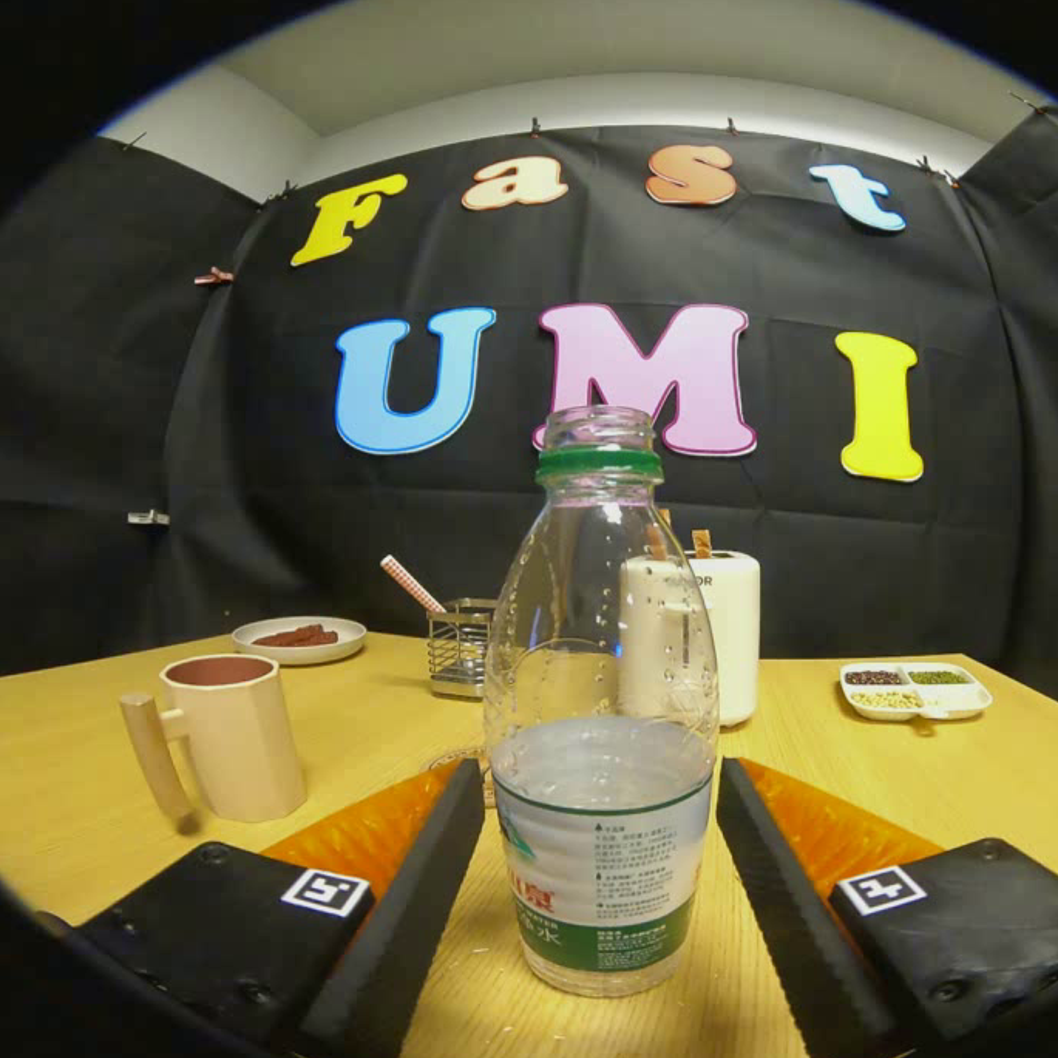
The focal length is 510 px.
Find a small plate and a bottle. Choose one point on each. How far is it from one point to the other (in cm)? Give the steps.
Small plate: pixel (292, 657), depth: about 55.8 cm
Bottle: pixel (601, 714), depth: about 11.2 cm
Offset across the image: about 41.4 cm
Depth offset = 55.8 - 11.2 = 44.6 cm
Distance = sqrt(offset across the image^2 + depth offset^2) = sqrt(41.4^2 + 44.6^2) = 60.9 cm
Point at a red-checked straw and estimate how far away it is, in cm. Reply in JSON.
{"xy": [388, 564], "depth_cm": 45.6}
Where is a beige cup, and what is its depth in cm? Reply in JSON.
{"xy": [224, 688], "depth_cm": 21.7}
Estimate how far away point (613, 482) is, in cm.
12.6
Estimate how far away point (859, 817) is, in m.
0.101
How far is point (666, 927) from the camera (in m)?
0.110
